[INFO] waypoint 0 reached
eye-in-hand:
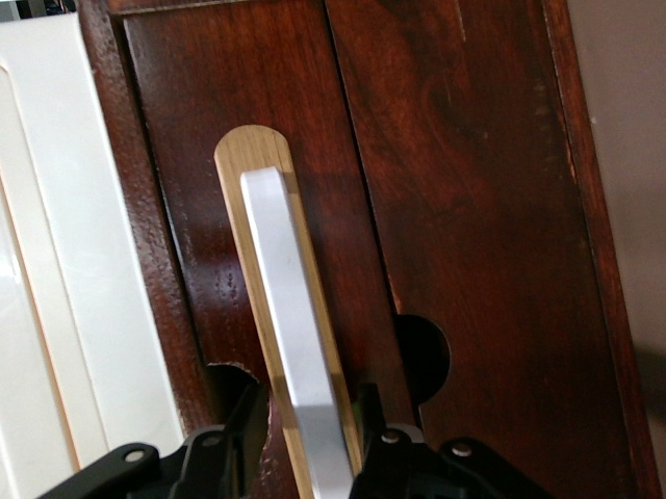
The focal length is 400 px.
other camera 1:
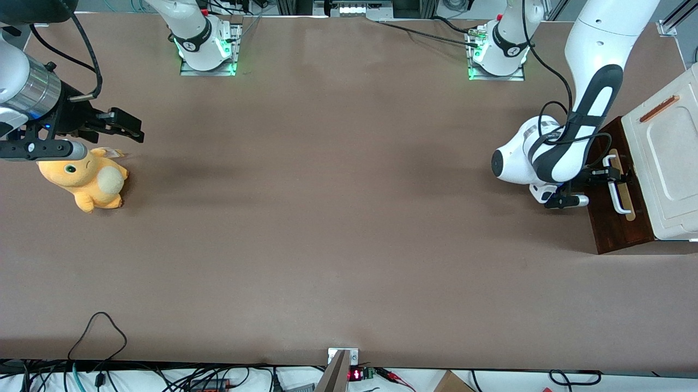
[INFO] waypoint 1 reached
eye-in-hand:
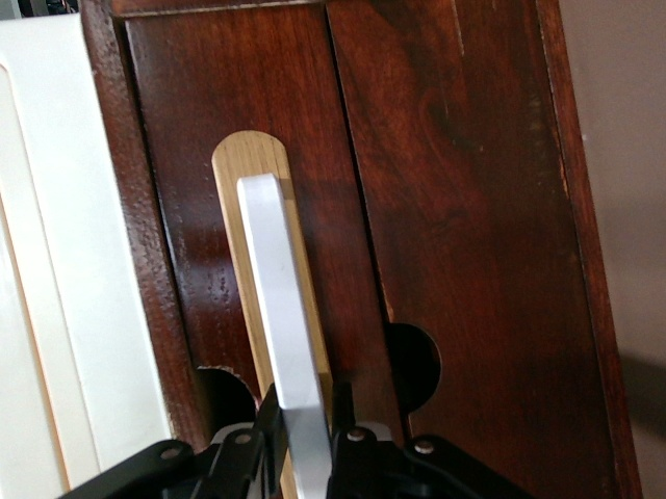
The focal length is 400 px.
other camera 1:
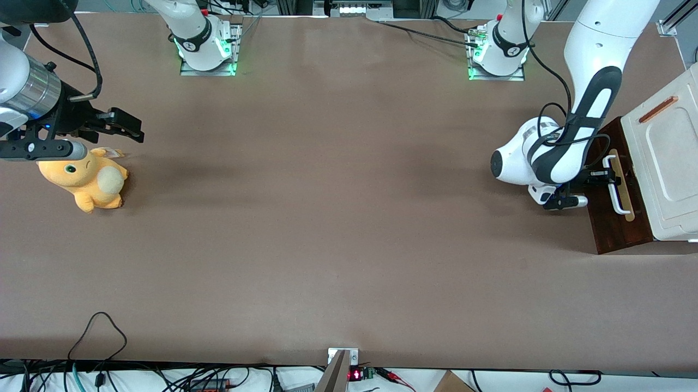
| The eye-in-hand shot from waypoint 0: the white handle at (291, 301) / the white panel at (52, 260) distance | 9.5 cm |
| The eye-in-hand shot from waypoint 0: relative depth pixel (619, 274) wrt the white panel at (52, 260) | 3.6 cm |
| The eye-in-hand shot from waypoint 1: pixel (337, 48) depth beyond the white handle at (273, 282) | 3.4 cm |
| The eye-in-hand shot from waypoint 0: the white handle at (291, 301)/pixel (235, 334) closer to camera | The white handle at (291, 301) |
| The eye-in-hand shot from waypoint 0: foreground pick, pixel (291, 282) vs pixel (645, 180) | Pixel (291, 282) |
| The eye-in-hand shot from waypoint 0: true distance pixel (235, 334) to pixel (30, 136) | 10.6 cm |
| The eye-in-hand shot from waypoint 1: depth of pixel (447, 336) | 17.8 cm |
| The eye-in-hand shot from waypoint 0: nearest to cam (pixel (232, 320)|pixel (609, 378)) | Pixel (232, 320) |
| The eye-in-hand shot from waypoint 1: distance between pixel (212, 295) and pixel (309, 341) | 4.9 cm |
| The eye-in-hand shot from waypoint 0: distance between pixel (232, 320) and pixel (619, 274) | 17.7 cm |
